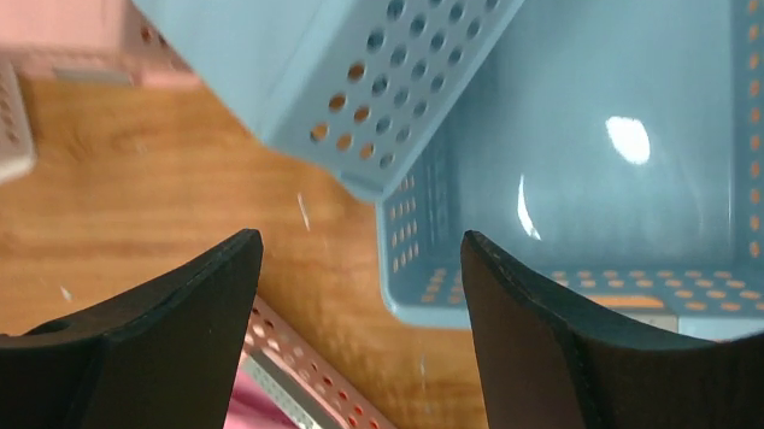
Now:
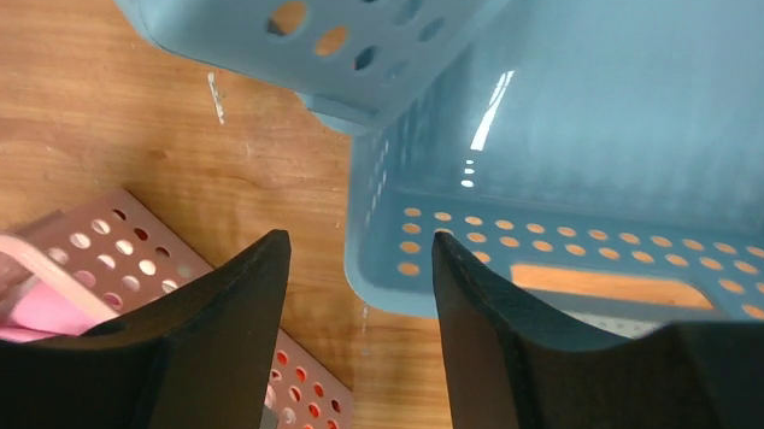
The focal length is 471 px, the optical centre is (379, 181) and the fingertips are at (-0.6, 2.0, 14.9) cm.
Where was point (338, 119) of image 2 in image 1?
[361, 194]
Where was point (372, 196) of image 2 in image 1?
[400, 250]
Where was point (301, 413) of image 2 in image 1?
out of view
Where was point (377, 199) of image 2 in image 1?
[409, 257]
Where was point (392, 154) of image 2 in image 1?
[422, 233]
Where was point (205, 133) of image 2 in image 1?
[297, 236]
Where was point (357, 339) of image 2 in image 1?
[419, 396]
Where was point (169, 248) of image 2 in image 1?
[273, 322]
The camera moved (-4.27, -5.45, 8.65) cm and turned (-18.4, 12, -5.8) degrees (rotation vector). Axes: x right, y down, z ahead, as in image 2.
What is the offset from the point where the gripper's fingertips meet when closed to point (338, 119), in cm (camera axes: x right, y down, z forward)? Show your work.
Match in image 1: (361, 194)
Lens distortion: small
Without the rotation = (361, 194) rotated by (18.4, -12, 5.8) degrees = (263, 29)
Disparity in y = 29 − 119 = -90 px
Pixels from centre = 29 − 181 = -152 px
Depth = (focal length × move down − pixels from centre × move ahead) ÷ disparity = (471 × (-5.45) − (-152) × 8.65) ÷ (-90) = (-2566.95 − (-1314.8)) ÷ (-90) = -1252.15 ÷ (-90) = 13.9 cm
Right of the camera = (x − centre x) × depth ÷ focal length = (338 − 379) × 13.9 ÷ 471 = -1.2 cm
Down from the camera = (y − centre y) × depth ÷ focal length = (119 − 181) × 13.9 ÷ 471 = -1.8 cm
Offset = (right, down, depth) − fingertips = (-1.2, -1.8, 13.9) − (-0.6, 2.0, 14.9) = (-0.6, -3.8, -1.0) cm
Between the fingers? no
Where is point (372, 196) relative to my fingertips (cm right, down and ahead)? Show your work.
Match in image 1: (400, 250)
Lens distortion: small
Without the rotation = (400, 250) rotated by (18.4, -12, 5.8) degrees = (300, 94)
Disparity in y = 94 − 196 = -102 px
Pixels from centre = 94 − 181 = -87 px
Depth = (focal length × move down − pixels from centre × move ahead) ÷ disparity = (471 × (-5.45) − (-87) × 8.65) ÷ (-102) = (-2566.95 − (-752.55)) ÷ (-102) = -1814.4 ÷ (-102) = 17.8 cm
Right of the camera = (x − centre x) × depth ÷ focal length = (372 − 379) × 17.8 ÷ 471 = -0.3 cm
Down from the camera = (y − centre y) × depth ÷ focal length = (196 − 181) × 17.8 ÷ 471 = 0.6 cm
Offset = (right, down, depth) − fingertips = (-0.3, 0.6, 17.8) − (-0.6, 2.0, 14.9) = (0.3, -1.4, 2.9) cm
Between the fingers? no
